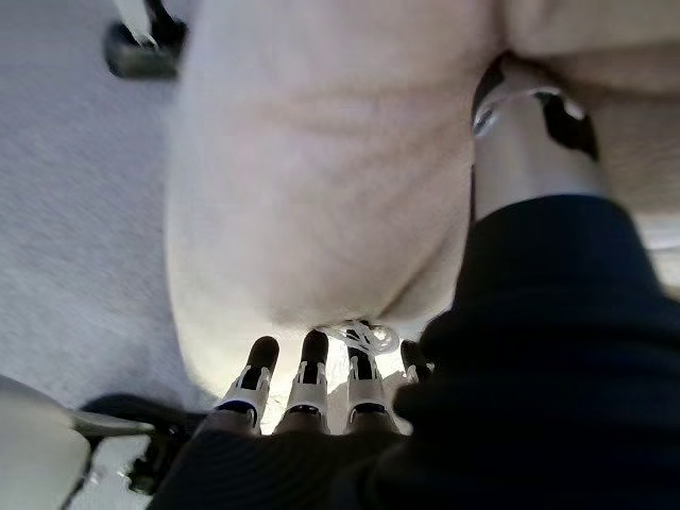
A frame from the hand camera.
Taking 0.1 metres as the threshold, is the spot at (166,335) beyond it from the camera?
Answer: Yep
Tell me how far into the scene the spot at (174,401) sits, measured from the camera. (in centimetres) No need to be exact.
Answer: Roughly 27 centimetres from the viewpoint.
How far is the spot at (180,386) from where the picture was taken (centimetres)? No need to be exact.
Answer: I'd estimate 28 centimetres.
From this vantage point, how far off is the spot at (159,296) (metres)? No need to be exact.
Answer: 0.30 metres or so.
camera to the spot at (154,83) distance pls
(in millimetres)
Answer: Estimated at 403 millimetres.
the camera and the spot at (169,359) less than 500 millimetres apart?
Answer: Yep
